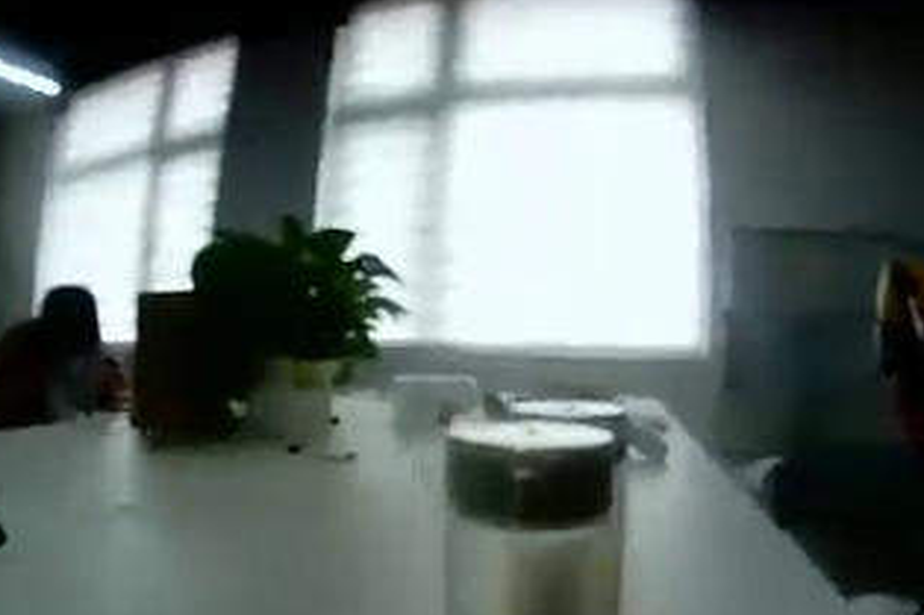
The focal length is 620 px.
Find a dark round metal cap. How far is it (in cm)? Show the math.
Pixel: (513, 475)
Endpoints: (448, 475), (613, 475)
Apparent size = 613 - 448 = 165 px
True size ≈ 5.1 cm
Depth = focal length × true size / apparent size = 620 × 5.1 / 165 = 19.2 cm
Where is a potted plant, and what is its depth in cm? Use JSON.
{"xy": [292, 301], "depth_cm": 94.0}
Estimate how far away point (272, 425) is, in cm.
88.4
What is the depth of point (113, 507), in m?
0.465
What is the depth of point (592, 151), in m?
2.519
